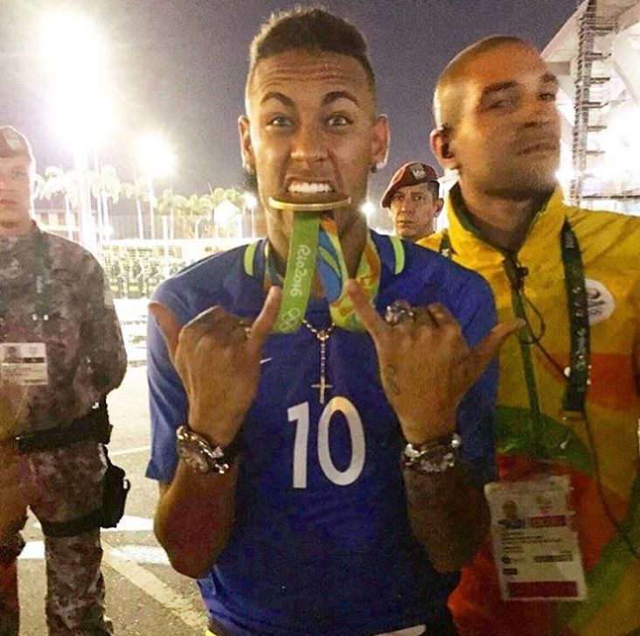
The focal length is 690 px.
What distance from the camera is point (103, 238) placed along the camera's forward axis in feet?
174

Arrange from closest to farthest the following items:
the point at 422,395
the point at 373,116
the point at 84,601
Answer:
the point at 422,395 → the point at 373,116 → the point at 84,601

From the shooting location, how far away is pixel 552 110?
81.0 inches

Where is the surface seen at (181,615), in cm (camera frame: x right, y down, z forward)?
(-77, 166, 388)

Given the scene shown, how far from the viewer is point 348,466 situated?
1.51 m

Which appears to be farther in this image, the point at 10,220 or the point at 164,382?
the point at 10,220

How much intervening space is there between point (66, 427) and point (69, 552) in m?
0.59

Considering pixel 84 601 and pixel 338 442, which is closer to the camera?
pixel 338 442

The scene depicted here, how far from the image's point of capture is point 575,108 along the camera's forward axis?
9906 millimetres

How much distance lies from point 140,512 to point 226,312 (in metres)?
4.31

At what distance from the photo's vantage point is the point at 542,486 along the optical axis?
181 centimetres

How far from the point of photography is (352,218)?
160 centimetres

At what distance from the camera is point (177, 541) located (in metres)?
1.47

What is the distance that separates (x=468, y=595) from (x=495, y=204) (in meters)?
1.16

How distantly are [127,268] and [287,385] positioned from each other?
2418 centimetres

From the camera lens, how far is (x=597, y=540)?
186cm

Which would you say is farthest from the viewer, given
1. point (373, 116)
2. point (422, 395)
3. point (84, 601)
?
point (84, 601)

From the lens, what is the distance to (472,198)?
2.18 meters

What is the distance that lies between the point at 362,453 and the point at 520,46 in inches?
53.6

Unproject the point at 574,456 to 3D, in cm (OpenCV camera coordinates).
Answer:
(68, 37, 186)

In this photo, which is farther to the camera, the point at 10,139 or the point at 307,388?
the point at 10,139

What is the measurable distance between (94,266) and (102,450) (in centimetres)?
94

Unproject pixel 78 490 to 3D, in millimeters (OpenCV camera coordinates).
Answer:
(-1162, 828, 3338)
